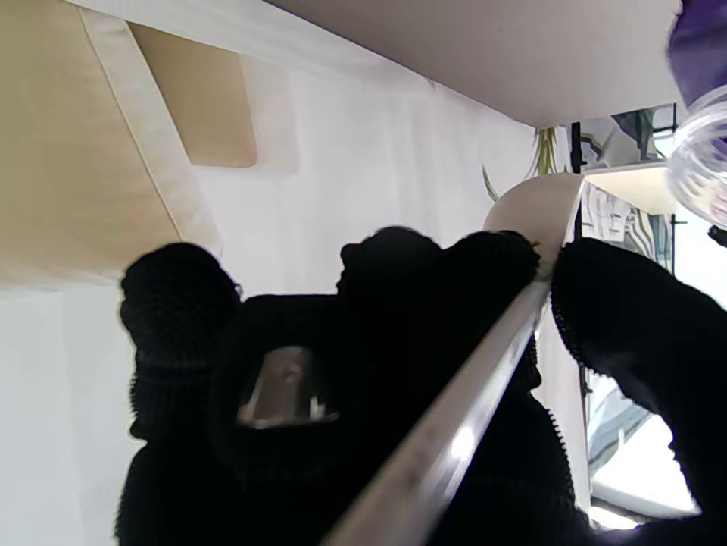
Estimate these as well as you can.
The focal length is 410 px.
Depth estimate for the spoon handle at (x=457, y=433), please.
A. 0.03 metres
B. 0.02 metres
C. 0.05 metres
C.
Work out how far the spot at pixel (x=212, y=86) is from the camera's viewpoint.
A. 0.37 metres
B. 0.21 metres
A.
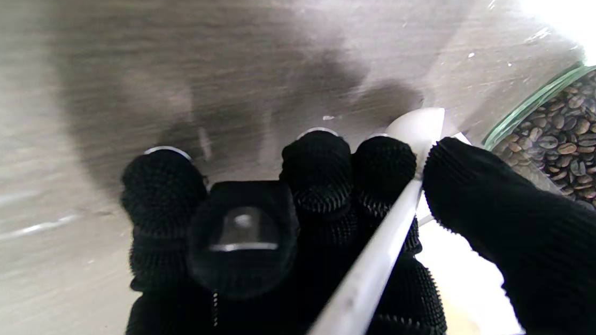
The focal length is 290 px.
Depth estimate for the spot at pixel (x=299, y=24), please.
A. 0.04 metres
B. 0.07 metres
B.
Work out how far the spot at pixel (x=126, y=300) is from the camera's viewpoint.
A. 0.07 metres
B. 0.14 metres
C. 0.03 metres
B.
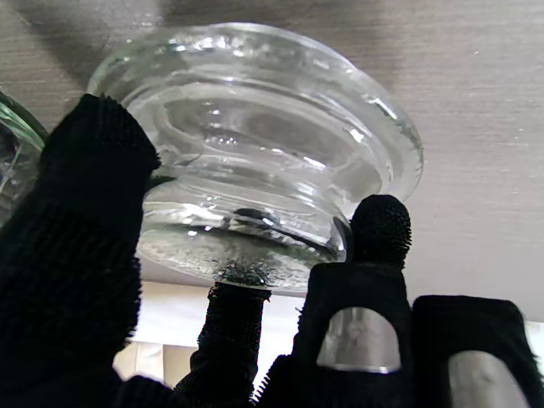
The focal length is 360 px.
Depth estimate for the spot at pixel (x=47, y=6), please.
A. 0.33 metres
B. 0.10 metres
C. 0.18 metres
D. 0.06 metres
B.
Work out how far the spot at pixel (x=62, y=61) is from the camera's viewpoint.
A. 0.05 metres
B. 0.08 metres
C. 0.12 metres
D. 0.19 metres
C.
